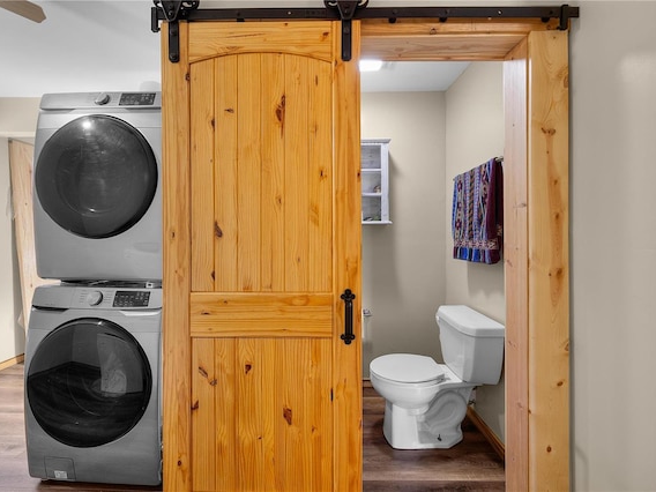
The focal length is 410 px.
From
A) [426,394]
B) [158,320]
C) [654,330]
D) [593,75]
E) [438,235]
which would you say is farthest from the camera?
[438,235]

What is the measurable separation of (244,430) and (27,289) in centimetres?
328

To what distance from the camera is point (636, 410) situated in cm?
127

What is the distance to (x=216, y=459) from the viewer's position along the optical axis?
1.58 meters

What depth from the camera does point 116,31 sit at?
232cm

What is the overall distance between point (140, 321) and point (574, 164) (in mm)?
1951

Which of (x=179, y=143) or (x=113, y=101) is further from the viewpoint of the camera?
(x=113, y=101)

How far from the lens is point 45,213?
1.95m

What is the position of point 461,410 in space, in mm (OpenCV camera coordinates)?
(789, 975, 2433)

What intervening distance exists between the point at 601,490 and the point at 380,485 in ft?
3.18

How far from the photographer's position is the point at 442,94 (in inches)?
129

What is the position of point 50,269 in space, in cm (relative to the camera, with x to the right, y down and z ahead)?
(-136, 12, 197)

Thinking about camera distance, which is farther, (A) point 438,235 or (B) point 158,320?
(A) point 438,235

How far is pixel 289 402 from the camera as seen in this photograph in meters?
1.58

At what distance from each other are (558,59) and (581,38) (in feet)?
0.30

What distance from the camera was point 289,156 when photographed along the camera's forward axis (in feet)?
5.18

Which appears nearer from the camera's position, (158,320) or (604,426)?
(604,426)

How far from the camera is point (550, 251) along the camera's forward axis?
62.7 inches

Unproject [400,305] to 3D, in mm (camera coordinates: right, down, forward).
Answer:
(580, 479, 3295)

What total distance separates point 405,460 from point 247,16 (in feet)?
7.55

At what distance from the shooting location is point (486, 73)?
246cm

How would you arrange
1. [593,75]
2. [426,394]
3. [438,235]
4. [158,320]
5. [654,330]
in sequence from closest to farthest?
1. [654,330]
2. [593,75]
3. [158,320]
4. [426,394]
5. [438,235]

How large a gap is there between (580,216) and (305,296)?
1.07 metres
